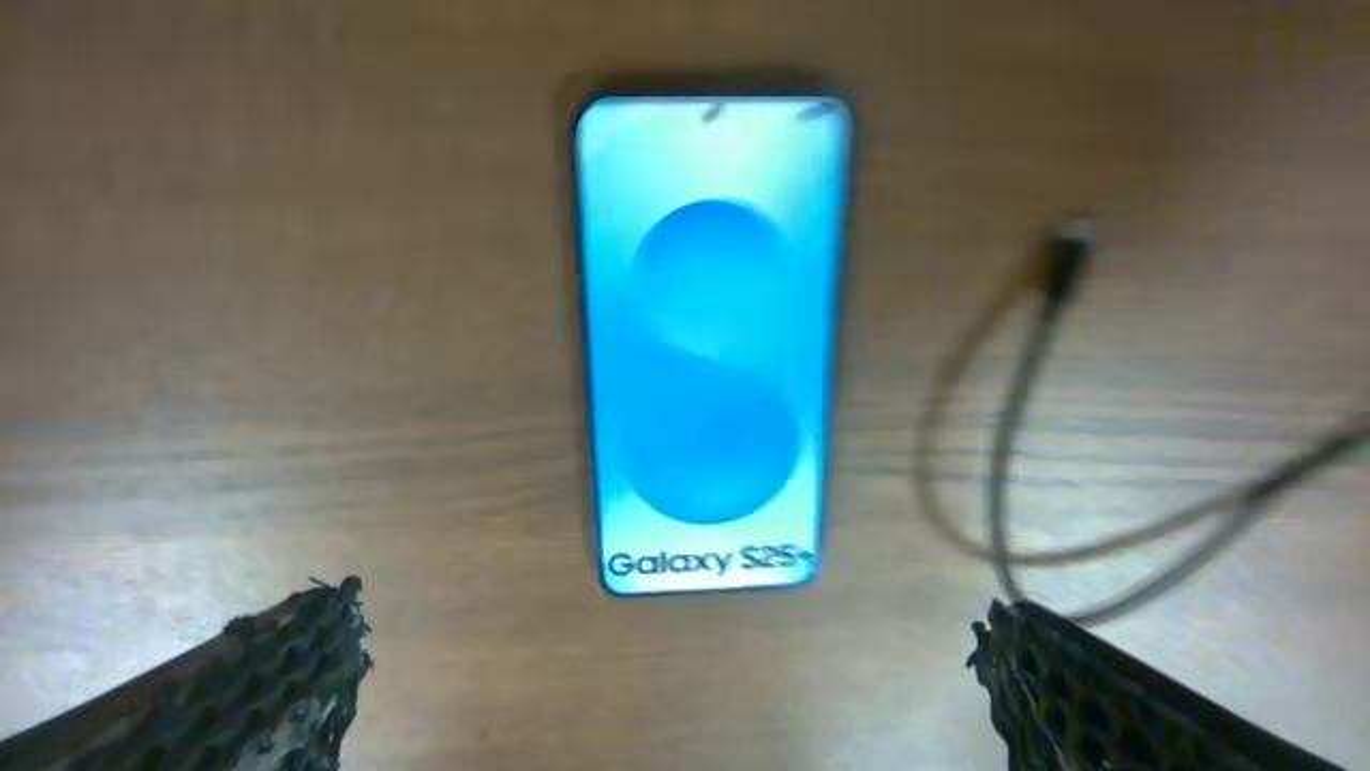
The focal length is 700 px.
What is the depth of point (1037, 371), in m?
0.231
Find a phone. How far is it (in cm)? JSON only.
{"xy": [711, 170], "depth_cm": 19.2}
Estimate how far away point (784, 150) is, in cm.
19.3
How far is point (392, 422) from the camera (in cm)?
21.6
